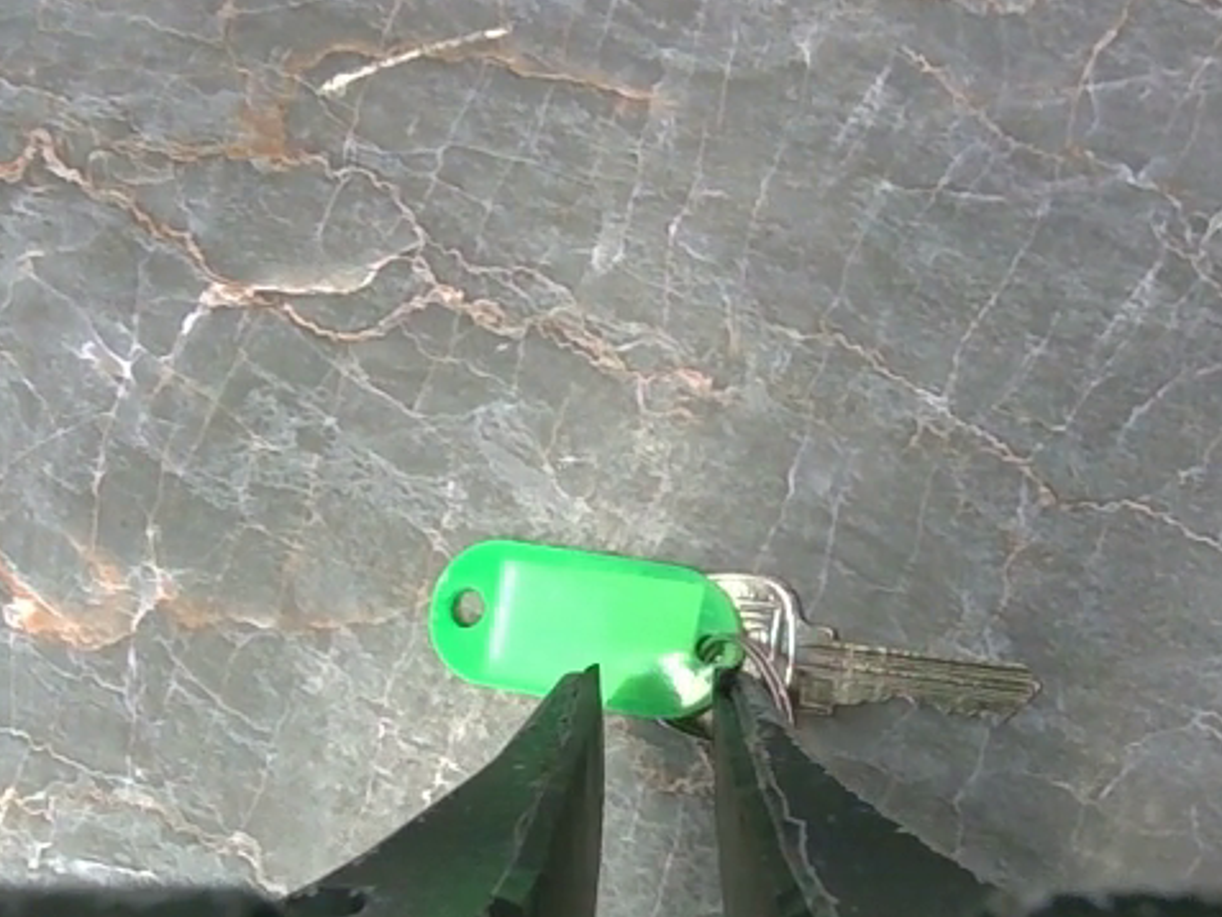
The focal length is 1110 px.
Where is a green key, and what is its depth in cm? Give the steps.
Pixel: (549, 610)
Edge pixels: (430, 602), (741, 654)
Size in the image = √((741 - 430)² + (654 - 602)²) = 315 px
Actual size ≈ 4.8 cm
Distance from the camera = focal length · actual size / size in the image = 1110 · 4.8 / 315 = 16.9 cm
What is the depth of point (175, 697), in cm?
18.4
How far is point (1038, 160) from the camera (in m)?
0.15
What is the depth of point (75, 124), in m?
0.19
